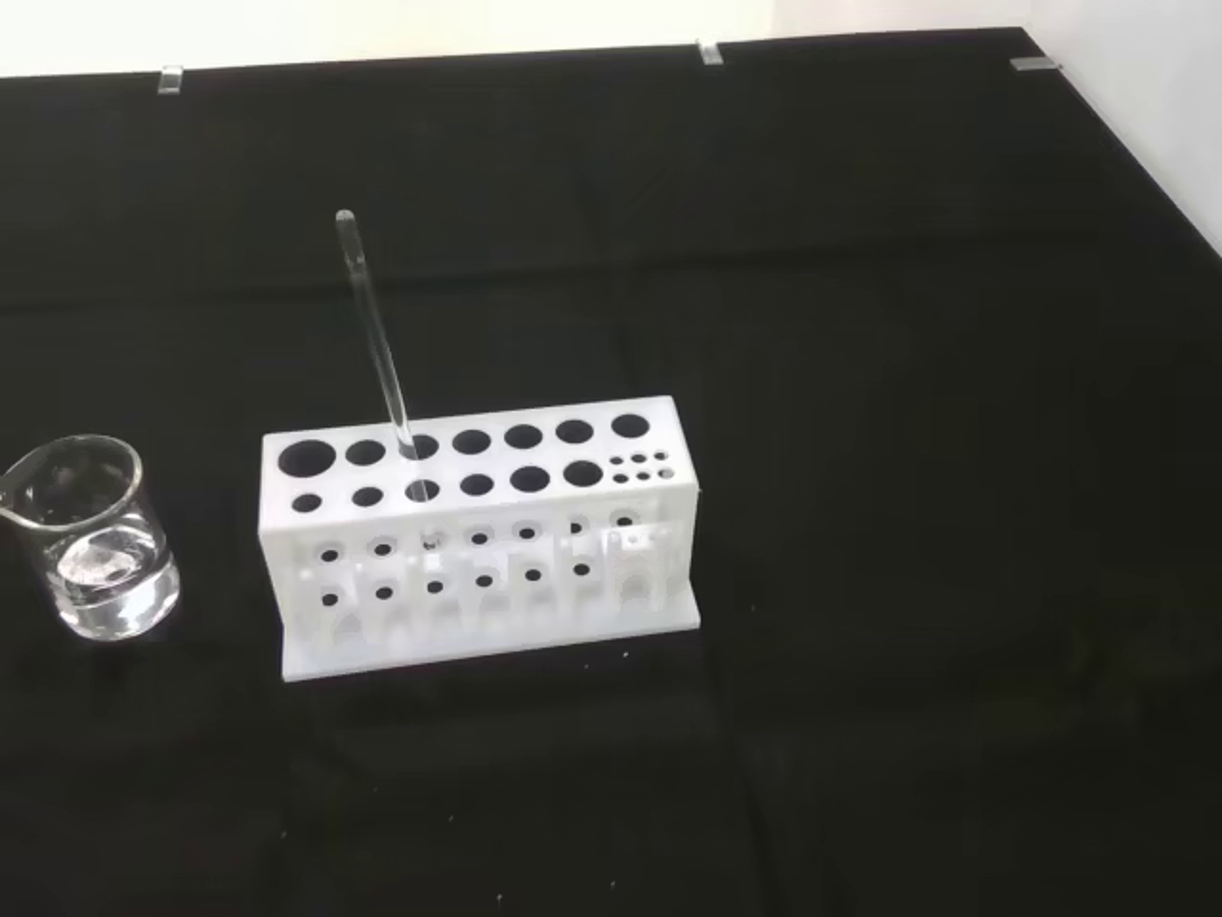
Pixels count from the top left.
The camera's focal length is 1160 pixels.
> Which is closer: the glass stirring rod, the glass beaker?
the glass stirring rod
